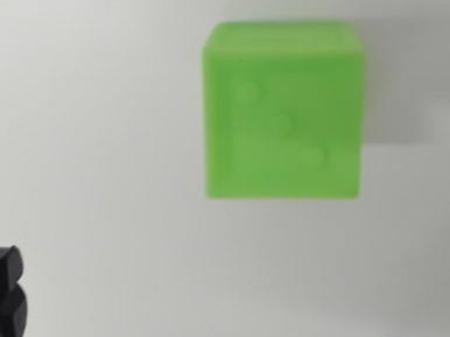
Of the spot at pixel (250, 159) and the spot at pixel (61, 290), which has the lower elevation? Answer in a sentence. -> The spot at pixel (61, 290) is lower.
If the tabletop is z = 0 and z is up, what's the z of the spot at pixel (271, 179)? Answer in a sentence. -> It's 5.2 cm up.
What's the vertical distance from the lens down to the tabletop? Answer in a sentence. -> The camera is at 24.3 cm.
